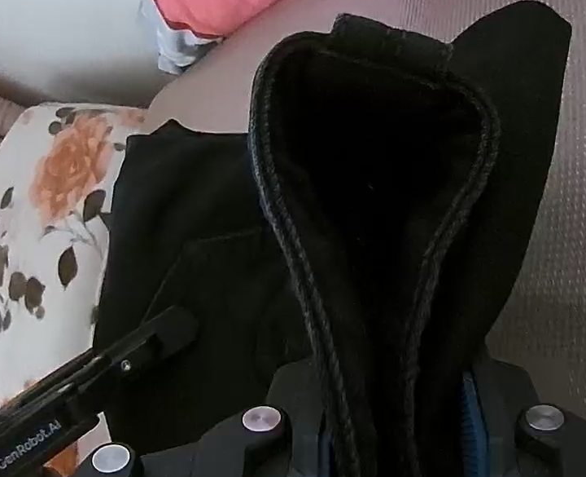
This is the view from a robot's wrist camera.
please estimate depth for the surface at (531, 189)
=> 0.095m
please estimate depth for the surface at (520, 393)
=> 0.084m
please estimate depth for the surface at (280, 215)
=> 0.085m
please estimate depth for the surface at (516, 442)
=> 0.074m
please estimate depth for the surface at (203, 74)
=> 0.541m
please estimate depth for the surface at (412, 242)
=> 0.096m
